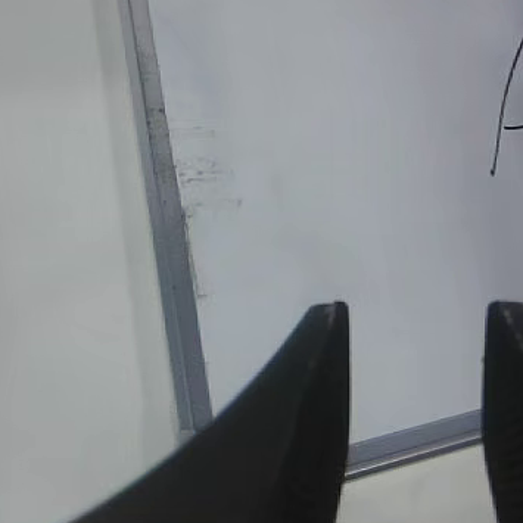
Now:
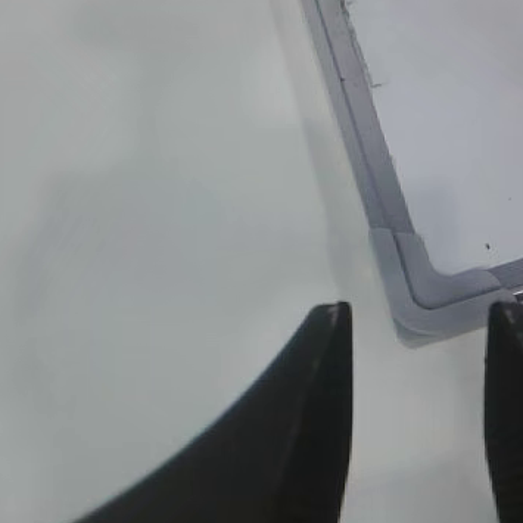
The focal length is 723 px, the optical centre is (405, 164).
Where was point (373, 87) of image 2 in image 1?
[199, 297]
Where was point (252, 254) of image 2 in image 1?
[74, 440]
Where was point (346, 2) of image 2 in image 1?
[187, 215]
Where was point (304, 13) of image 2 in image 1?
[148, 218]
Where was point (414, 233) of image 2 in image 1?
hidden
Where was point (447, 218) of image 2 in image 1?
hidden
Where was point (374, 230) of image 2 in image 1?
[183, 429]
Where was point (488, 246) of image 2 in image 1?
hidden
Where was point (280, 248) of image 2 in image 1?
[100, 436]
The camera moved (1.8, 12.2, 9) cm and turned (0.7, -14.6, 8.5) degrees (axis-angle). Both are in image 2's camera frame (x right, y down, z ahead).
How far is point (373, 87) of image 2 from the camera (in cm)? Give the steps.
Same point in image 1: (199, 297)
Lens distortion: small
Without the rotation = (199, 297) rotated by (-0.7, 14.6, -8.5) degrees = (409, 316)
Shift in y = 316 - 87 = 229 px
Pixels from centre = 316 - 164 = 152 px
Depth = (focal length * move down - pixels from centre * move ahead) / shift = (723 * 12.2 - 152 * 9) / 229 = (8820.6 - 1368) / 229 = 7452.6 / 229 = 32.5 cm
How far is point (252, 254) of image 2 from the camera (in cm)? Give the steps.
Same point in image 1: (74, 440)
Lens distortion: small
Without the rotation = (74, 440) rotated by (-0.7, 14.6, -8.5) degrees = (317, 460)
Shift in y = 460 - 254 = 206 px
Pixels from centre = 460 - 164 = 296 px
Depth = (focal length * move down - pixels from centre * move ahead) / shift = (723 * 12.2 - 296 * 9) / 206 = (8820.6 - 2664) / 206 = 6156.6 / 206 = 29.9 cm
